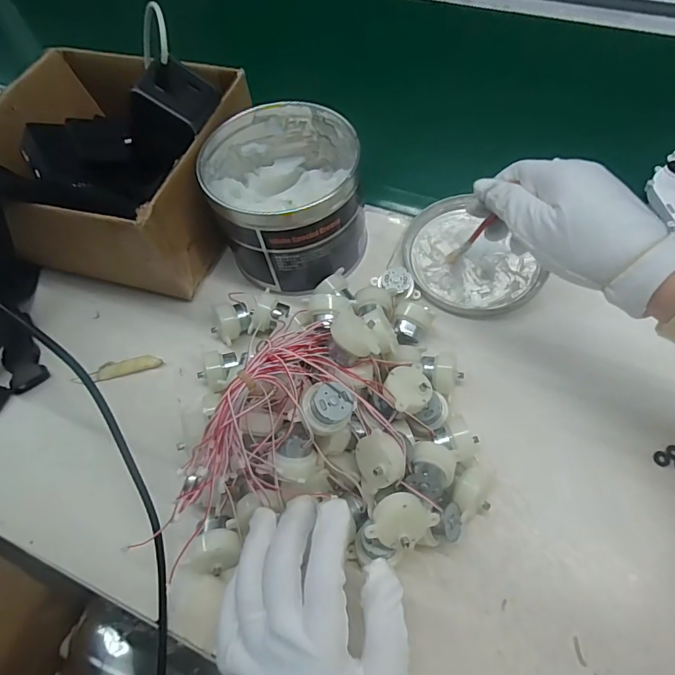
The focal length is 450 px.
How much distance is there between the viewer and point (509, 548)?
0.978ft

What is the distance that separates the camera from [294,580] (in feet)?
0.847

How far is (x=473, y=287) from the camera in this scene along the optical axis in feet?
1.314

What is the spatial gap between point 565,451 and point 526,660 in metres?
0.134

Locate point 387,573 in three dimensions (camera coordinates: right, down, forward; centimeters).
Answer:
(2.9, 13.6, 25.8)

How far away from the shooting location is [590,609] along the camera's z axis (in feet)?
0.905

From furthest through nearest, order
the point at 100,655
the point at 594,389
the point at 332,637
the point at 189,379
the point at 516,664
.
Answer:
1. the point at 100,655
2. the point at 189,379
3. the point at 594,389
4. the point at 516,664
5. the point at 332,637

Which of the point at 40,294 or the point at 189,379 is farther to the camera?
the point at 40,294

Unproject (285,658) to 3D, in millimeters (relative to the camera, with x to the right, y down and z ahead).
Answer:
(-27, 171, 240)

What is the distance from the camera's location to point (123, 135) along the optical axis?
419mm

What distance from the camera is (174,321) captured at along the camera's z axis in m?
0.415

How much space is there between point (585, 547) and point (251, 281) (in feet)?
1.099

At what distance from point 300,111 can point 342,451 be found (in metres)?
0.291

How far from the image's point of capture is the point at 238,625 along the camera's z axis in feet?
0.864

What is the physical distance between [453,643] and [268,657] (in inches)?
4.46

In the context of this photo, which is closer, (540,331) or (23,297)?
(540,331)

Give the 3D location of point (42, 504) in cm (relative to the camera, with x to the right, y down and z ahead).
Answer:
(-22.1, 12.5, 34.8)

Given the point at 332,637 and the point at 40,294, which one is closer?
the point at 332,637

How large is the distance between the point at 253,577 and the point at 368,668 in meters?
0.081

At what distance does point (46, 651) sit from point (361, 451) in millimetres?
547

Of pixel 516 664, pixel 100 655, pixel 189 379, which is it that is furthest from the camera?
pixel 100 655

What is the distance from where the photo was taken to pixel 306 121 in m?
0.402

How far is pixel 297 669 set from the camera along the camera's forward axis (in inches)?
9.32
